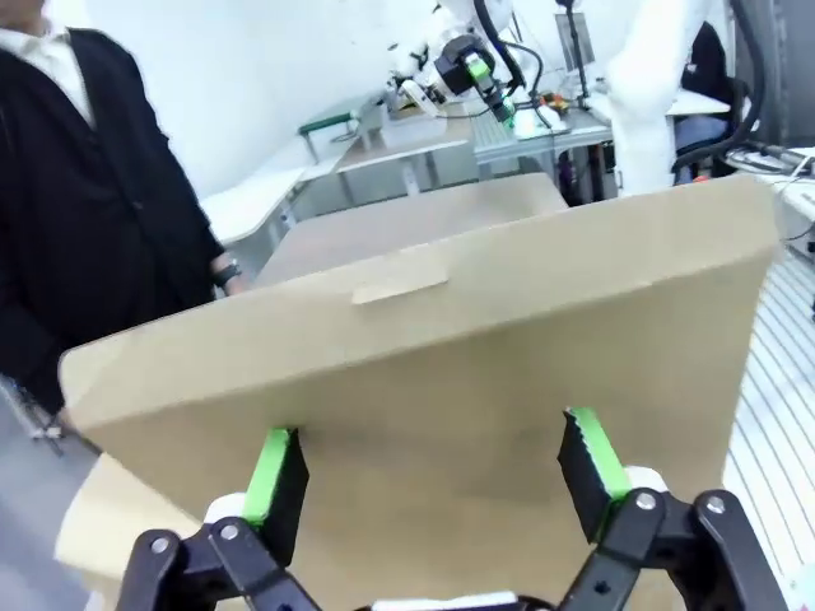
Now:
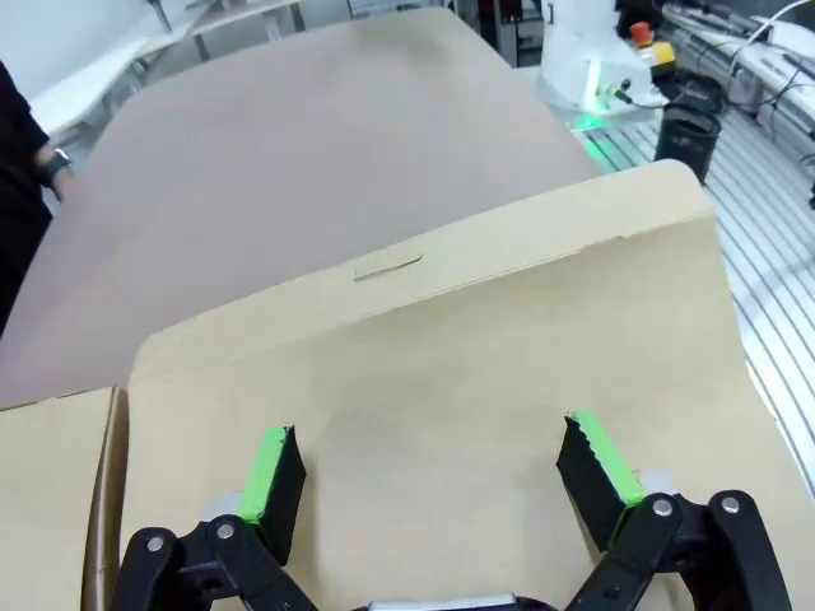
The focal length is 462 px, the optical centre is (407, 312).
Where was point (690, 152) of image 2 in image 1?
hidden
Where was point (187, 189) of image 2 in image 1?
hidden
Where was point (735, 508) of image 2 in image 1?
on the gripper
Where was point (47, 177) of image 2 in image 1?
[221, 280]
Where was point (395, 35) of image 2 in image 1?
[502, 198]
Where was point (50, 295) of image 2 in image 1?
hidden
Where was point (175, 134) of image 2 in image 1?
[335, 263]
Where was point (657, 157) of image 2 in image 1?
hidden
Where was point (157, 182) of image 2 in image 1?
hidden
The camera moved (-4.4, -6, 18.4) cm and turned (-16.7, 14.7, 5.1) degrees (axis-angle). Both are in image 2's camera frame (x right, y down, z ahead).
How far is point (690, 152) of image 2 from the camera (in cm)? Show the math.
Same point in image 1: hidden, so can't triangulate
Depth ≈ 47.7 cm
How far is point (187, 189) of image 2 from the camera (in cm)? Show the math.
Same point in image 1: hidden, so can't triangulate
Depth ≈ 41.2 cm
